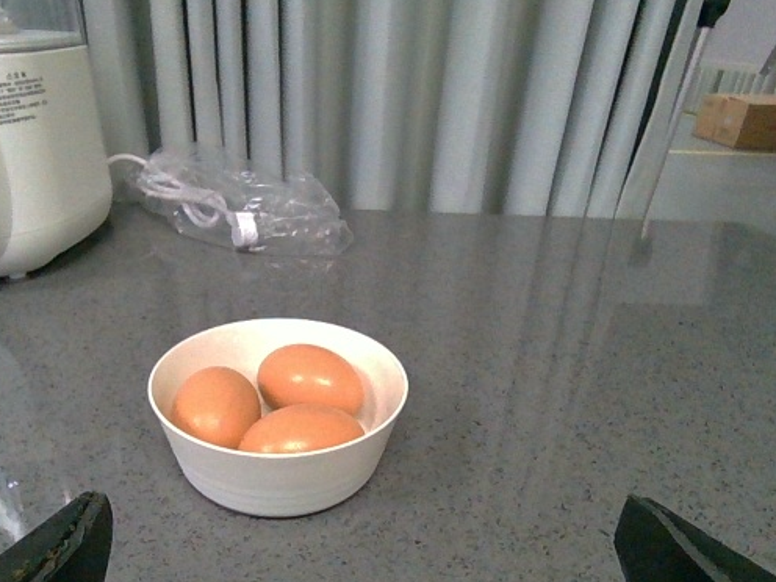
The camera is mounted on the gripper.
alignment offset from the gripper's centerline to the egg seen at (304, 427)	0.8 cm left, 7.9 cm down
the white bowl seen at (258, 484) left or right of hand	Left
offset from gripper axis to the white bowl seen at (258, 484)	2.6 cm left, 9.5 cm down
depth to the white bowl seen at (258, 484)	25.1 cm
